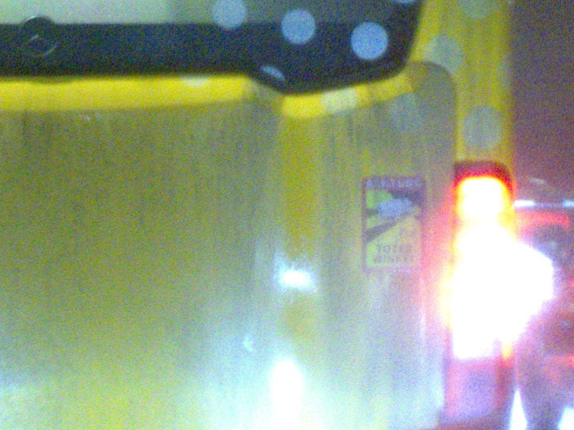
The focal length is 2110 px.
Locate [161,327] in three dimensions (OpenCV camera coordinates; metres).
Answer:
(-0.32, 0.29, 5.36)

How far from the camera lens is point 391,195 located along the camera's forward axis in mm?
5424

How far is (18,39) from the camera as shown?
5321 millimetres

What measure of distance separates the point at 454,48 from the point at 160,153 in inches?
31.5

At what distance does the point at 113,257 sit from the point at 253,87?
0.56 meters

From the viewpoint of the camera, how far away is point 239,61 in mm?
5353

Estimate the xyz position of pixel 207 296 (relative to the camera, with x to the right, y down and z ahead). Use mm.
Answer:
(-204, 206, 5380)

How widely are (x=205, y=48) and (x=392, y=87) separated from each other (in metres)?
0.49

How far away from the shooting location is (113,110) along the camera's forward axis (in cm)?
534

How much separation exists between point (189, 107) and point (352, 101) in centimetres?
42

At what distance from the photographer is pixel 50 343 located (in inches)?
210

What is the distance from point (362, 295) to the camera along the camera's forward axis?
538 centimetres

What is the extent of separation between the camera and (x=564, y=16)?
17.7 feet

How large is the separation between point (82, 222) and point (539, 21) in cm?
126

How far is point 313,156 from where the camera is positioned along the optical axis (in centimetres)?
541

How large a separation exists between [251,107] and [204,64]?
0.17 m

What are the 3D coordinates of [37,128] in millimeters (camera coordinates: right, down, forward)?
(-634, -217, 5326)

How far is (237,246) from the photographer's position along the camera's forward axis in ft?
17.6
